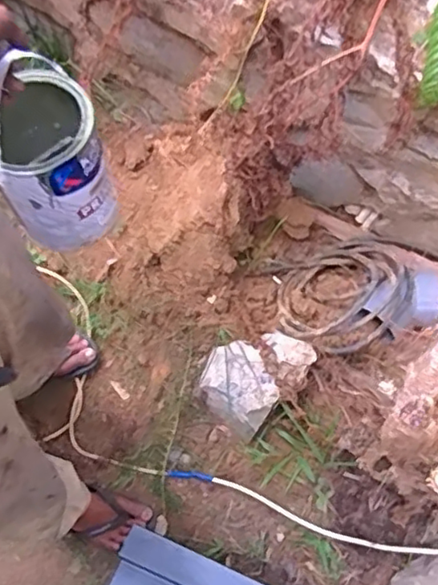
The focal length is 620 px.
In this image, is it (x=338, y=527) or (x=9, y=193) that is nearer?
(x=9, y=193)

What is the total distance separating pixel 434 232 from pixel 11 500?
1.025 metres

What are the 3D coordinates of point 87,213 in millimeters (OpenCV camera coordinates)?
(-191, -107, 944)

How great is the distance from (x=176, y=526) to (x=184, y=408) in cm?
24.9

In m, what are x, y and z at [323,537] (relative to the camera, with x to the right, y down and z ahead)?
(0.207, 0.485, 1.157)

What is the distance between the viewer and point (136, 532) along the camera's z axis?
0.984 meters

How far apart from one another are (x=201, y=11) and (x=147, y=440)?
81.6 cm

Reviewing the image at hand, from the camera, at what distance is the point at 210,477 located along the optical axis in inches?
49.78

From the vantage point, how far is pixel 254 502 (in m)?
1.227

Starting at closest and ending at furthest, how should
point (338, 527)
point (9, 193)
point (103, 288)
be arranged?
point (9, 193)
point (338, 527)
point (103, 288)

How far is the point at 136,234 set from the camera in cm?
141.0

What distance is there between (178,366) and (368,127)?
1.996ft

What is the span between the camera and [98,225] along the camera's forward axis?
995 mm

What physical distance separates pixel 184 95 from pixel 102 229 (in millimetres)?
528

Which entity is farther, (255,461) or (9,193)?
(255,461)

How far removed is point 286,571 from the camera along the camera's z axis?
3.876 ft

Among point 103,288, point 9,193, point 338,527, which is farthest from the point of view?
point 103,288

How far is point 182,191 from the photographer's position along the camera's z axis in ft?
4.372

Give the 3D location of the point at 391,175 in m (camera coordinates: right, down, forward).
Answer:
(0.347, -0.223, 1.290)

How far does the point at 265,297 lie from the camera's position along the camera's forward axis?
4.593 feet

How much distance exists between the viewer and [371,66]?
1.111 m
